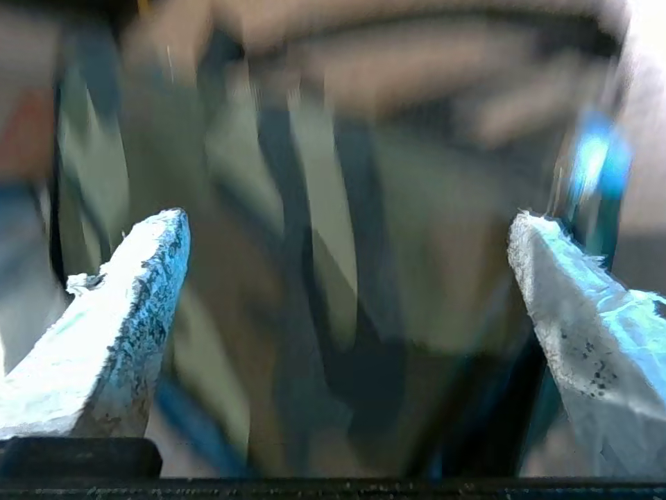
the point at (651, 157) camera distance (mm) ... 247
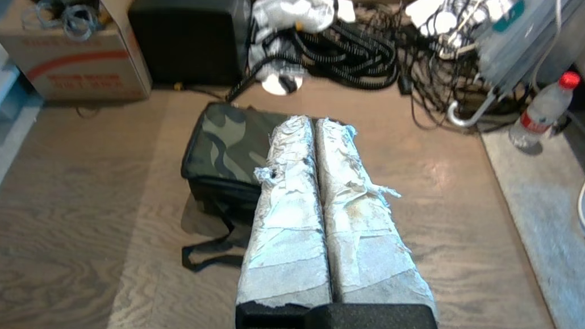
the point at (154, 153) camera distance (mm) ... 908
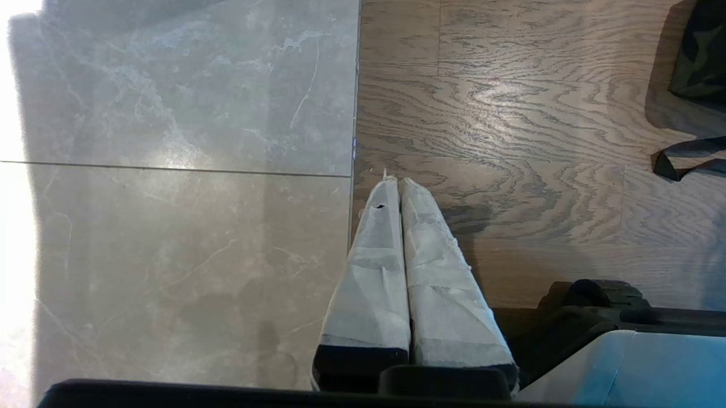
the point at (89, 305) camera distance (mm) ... 613
